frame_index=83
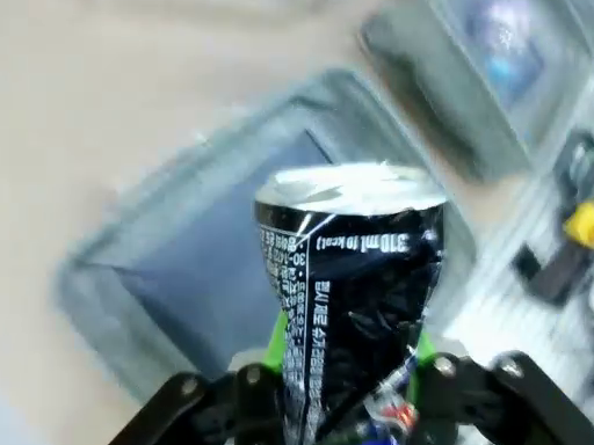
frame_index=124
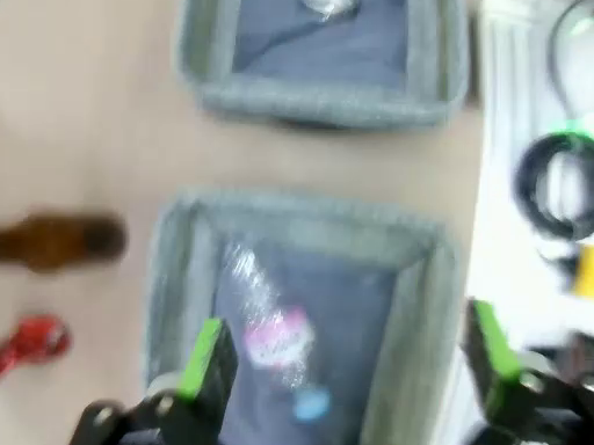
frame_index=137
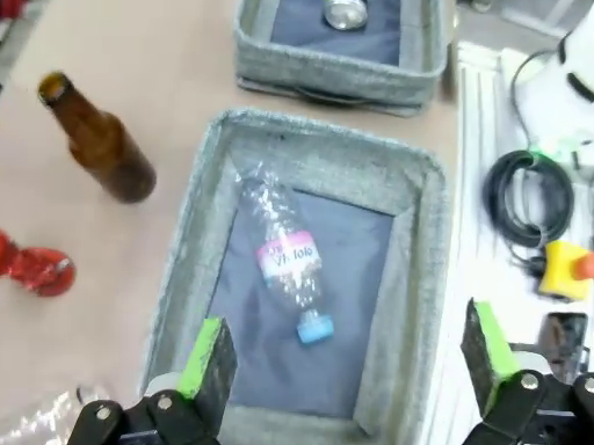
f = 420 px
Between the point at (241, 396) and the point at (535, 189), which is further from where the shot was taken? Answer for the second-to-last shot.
The point at (535, 189).
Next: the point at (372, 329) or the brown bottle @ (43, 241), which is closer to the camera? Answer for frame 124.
The brown bottle @ (43, 241).
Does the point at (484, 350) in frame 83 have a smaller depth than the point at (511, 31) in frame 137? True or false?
True.
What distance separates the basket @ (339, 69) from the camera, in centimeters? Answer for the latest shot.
39.0 cm.
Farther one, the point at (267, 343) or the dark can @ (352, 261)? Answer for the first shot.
The point at (267, 343).
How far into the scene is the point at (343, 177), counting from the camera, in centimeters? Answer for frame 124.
37.0 cm.
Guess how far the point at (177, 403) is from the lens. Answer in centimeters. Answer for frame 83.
9.4 cm.
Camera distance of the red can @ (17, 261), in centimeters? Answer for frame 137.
31.6 cm.
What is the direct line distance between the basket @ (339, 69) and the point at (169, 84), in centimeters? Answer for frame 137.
20.7 cm.
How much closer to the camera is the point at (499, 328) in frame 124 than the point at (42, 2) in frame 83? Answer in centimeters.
19.6 cm.
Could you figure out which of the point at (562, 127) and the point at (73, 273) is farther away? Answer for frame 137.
The point at (562, 127).
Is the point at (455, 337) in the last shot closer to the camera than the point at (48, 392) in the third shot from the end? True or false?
False.
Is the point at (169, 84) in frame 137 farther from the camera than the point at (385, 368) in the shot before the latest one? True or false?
True.
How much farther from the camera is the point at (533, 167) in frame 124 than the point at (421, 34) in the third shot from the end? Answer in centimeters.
13.6 cm.
